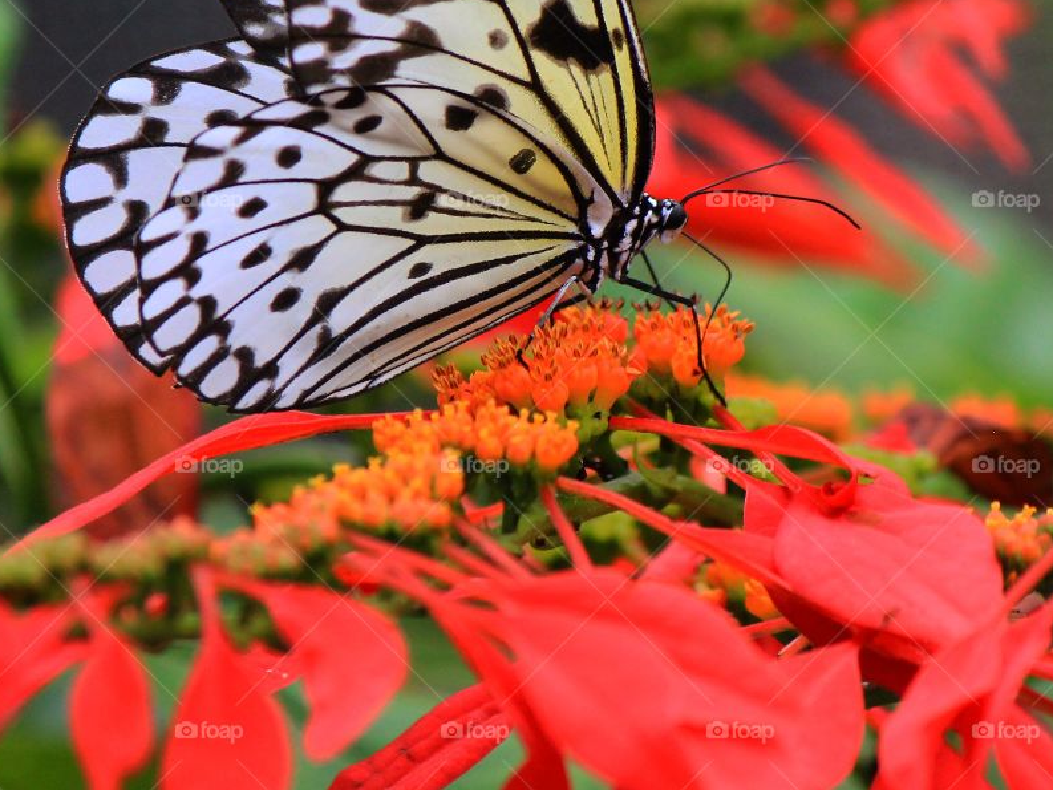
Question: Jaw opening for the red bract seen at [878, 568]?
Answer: 22 mm

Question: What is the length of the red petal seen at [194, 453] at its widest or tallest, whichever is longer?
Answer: 38 mm

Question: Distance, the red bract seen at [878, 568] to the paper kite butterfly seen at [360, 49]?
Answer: 94 mm

